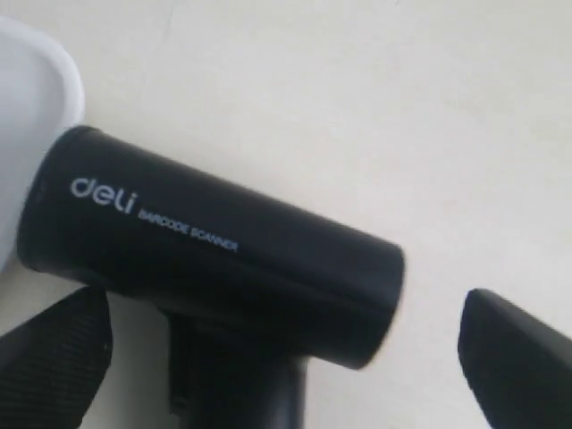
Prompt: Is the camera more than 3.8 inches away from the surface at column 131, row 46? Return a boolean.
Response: True

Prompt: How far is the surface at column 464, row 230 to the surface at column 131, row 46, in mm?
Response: 163 millimeters

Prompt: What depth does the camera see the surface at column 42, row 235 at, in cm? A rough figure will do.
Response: 11 centimeters

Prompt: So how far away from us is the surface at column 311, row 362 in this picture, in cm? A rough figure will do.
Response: 17 centimeters

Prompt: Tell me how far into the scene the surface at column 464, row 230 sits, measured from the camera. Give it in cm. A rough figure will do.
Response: 19 centimeters

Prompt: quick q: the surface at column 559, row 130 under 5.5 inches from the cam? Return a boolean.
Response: False

